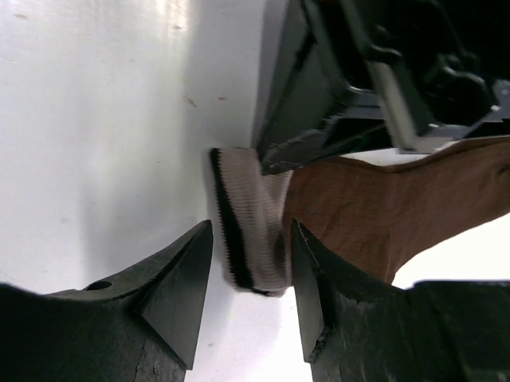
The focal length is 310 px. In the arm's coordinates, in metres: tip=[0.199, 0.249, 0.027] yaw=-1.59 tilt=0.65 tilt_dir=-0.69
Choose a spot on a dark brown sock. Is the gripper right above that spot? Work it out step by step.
Dark brown sock: at (378, 215)
Spot straight below the gripper: (246, 223)
Gap right in the picture: about 0.094 m
Gap up in the picture: about -0.018 m, after correcting for the viewing angle (in raw pixels, the point is above the landing spot)
Picture right, in the arm's axes = (cos(yaw), sin(yaw)) = (cos(-1.59), sin(-1.59)) = (-0.019, -1.000)
Picture up, in the arm's axes = (-sin(yaw), cos(yaw)) = (1.000, -0.019)
Move = gap right * picture right + gap up * picture up = 0.094 * (-0.019, -1.000) + (-0.018) * (1.000, -0.019) = (-0.020, -0.094) m
Goal = tip + move = (0.199, 0.249) + (-0.020, -0.094) = (0.179, 0.155) m
Distance to move = sqrt((-0.020)^2 + (-0.094)^2) = 0.096 m
Lined up (within 0.02 m)? 0.096 >= 0.02, so no
